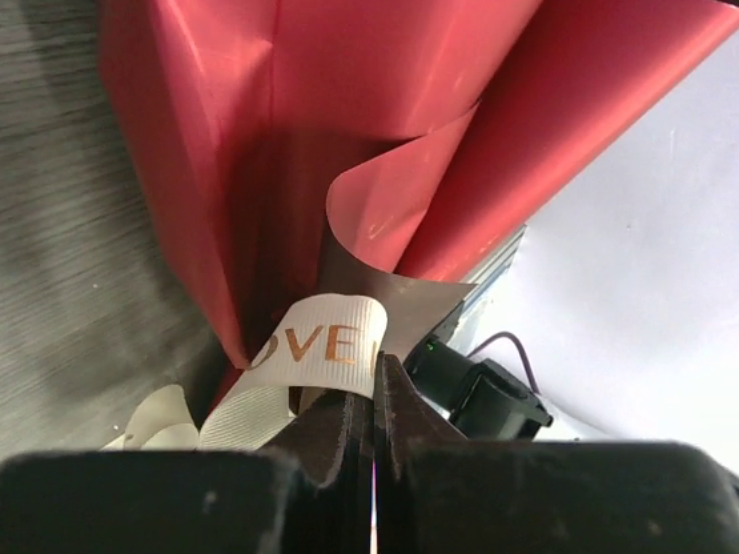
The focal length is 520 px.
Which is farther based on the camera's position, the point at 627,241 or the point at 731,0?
the point at 627,241

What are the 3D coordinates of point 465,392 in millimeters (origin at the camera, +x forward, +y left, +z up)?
(533, -99, -119)

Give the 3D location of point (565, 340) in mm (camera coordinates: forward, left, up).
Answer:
(827, -314, -102)

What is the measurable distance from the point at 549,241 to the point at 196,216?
0.701 m

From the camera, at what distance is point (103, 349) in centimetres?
20.0

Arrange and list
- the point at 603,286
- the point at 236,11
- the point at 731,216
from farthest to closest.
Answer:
the point at 603,286
the point at 731,216
the point at 236,11

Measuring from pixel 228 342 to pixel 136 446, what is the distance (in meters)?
0.092

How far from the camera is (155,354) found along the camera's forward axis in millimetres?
227

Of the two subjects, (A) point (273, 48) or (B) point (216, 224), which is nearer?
(A) point (273, 48)

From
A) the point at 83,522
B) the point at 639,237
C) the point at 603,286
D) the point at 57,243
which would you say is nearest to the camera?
the point at 83,522

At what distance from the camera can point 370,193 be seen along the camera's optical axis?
14.8 centimetres

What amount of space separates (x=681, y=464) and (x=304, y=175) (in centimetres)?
13.3

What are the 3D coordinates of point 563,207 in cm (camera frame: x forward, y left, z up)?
(72.6, -27.2, 9.8)

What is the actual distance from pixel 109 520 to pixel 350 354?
0.302ft

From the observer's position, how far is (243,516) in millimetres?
31

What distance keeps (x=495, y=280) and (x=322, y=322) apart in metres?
0.673

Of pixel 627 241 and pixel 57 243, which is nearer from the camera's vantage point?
pixel 57 243

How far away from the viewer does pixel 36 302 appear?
6.57 inches

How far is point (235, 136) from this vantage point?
13.0 centimetres

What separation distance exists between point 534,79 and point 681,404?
2.476 ft

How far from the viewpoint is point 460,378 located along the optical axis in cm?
53.9

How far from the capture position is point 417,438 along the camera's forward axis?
0.264 feet

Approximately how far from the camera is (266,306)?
0.698 ft
